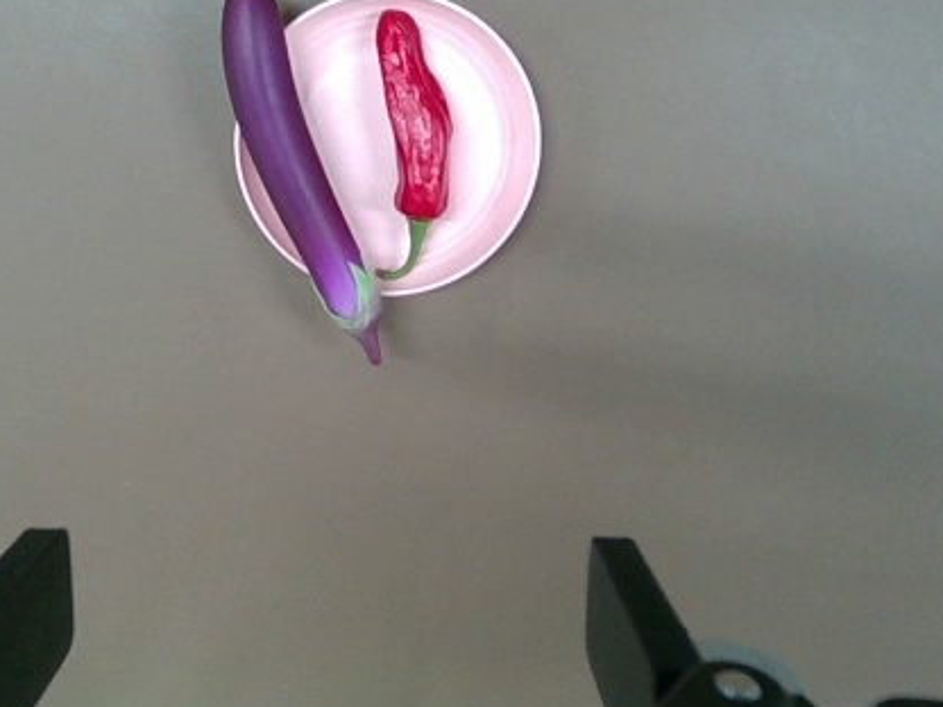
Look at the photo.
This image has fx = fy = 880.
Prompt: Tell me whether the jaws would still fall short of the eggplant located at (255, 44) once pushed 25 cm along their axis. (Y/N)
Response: Y

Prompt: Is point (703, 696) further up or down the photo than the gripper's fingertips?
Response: down

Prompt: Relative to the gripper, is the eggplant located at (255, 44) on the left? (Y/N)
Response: Y

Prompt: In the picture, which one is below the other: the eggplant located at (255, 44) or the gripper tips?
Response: the gripper tips

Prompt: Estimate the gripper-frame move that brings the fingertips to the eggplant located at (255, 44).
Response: 6.7 cm to the left, 15.5 cm up, 36.3 cm forward

